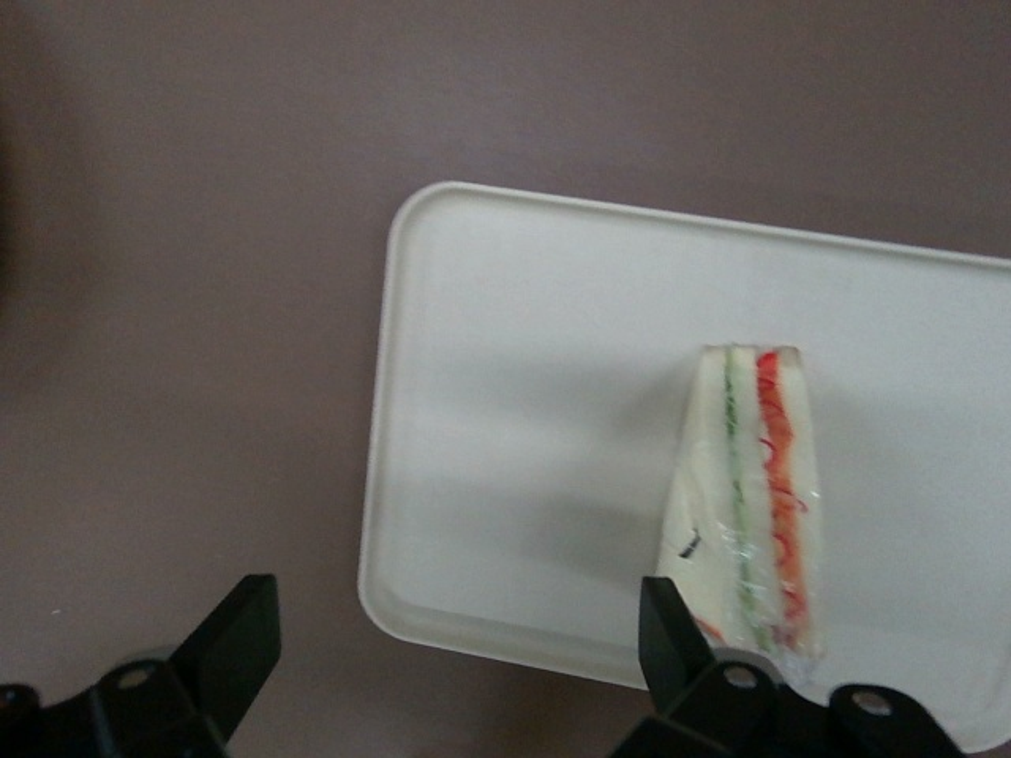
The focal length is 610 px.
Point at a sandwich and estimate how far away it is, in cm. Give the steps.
Position in the image: (754, 499)
Endpoints: (664, 514), (821, 517)
Apparent size = sqrt((821 - 664)**2 + (517 - 514)**2) = 157 px
Actual size ~ 8.0 cm
Distance from the camera = focal length * actual size / apparent size = 610 * 8.0 / 157 = 31.1 cm
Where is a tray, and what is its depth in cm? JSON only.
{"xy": [507, 412], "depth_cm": 33.9}
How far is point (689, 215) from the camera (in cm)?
30.5
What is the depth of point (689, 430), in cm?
32.1
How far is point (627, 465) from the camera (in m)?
0.34
